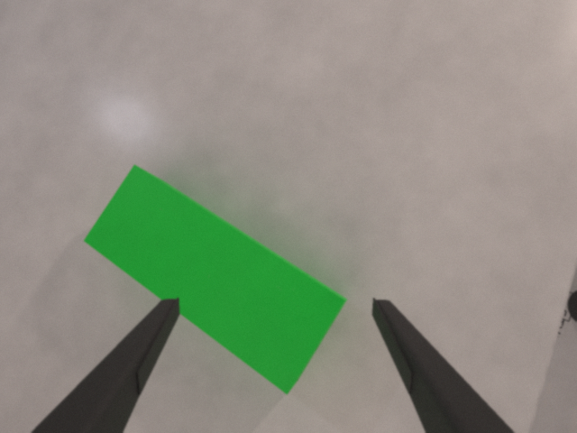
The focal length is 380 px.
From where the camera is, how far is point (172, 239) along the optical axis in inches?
9.14

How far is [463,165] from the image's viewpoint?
242 mm

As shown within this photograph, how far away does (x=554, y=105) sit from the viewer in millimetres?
238

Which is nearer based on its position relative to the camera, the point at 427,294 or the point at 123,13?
the point at 427,294

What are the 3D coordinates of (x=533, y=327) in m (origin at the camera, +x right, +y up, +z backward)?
(0.138, -0.063, -0.218)

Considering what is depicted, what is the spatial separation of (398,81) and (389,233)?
0.104 meters

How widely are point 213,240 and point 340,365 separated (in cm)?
10.8

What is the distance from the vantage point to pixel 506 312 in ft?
0.727

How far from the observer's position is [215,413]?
242 mm

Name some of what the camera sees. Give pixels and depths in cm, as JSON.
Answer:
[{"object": "block", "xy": [216, 277], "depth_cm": 22.2}]

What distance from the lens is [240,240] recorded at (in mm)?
224

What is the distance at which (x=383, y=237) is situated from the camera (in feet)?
0.797

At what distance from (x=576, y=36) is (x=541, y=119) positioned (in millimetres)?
60

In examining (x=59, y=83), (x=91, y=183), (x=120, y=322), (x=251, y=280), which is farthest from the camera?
(x=59, y=83)

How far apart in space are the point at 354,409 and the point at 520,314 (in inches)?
4.34

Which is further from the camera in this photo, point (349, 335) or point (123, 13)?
point (123, 13)

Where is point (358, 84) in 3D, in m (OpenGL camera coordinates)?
(0.048, 0.091, -0.266)

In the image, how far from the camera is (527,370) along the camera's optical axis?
0.702ft
